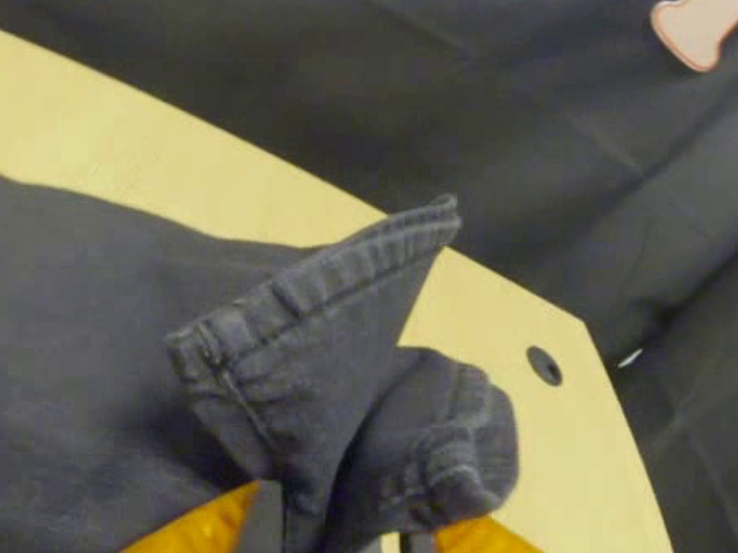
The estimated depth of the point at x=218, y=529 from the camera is 100 mm.
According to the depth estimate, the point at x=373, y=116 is 734 mm from the camera.
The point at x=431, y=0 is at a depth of 624 mm.
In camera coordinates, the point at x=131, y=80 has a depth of 689 mm.
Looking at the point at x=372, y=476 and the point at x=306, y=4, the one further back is the point at x=306, y=4.
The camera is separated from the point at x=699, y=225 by 827 mm.
